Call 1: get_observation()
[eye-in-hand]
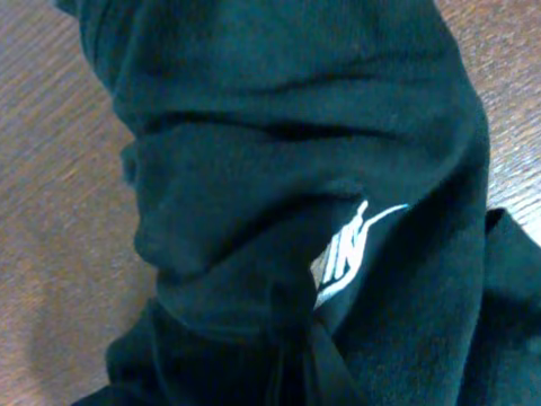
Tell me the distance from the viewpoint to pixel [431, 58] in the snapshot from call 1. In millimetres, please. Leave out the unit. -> 106
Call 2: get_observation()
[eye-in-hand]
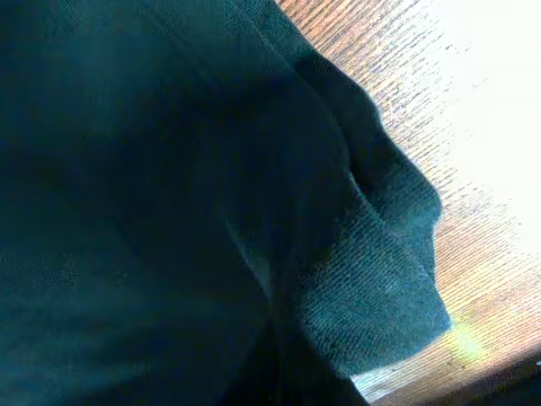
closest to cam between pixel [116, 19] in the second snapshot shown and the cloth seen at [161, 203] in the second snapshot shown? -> pixel [116, 19] in the second snapshot shown
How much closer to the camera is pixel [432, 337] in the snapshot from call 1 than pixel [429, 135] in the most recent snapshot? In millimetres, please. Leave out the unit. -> 34
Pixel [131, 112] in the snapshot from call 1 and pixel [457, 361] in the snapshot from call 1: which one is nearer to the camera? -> pixel [457, 361] in the snapshot from call 1
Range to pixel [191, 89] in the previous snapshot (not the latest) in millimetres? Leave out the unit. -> 116
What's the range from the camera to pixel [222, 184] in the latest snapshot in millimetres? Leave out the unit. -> 136
